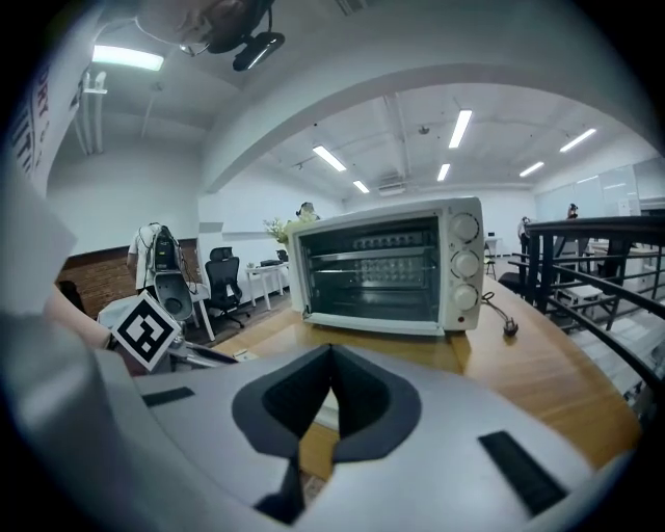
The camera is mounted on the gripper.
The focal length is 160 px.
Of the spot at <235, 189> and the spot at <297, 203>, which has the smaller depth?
spot at <235, 189>
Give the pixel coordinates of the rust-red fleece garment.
No rust-red fleece garment in view
